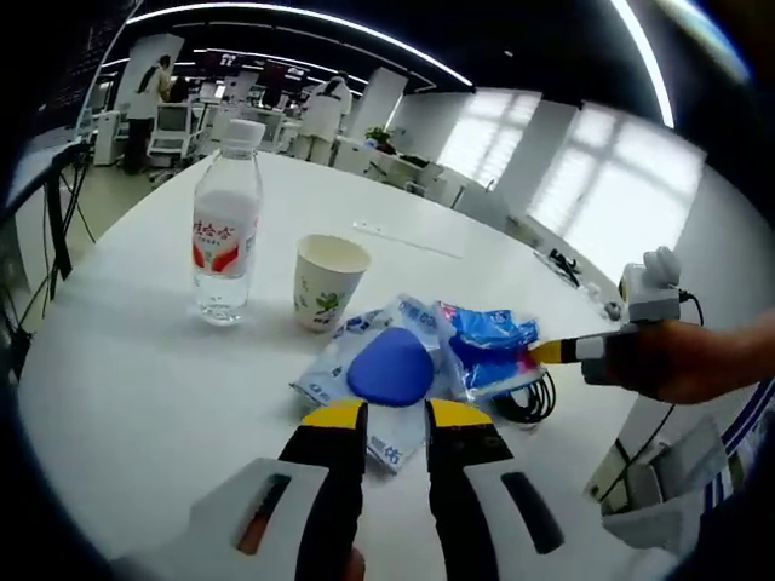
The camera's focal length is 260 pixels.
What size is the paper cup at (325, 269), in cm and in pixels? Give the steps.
Real size ≈ 9.6 cm
Opposite edges: (299, 322), (340, 239)
Apparent size = sqrt((340 - 299)^2 + (322 - 239)^2) = 93 px
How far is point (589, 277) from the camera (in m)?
2.02
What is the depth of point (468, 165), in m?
3.74
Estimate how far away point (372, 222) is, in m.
0.60
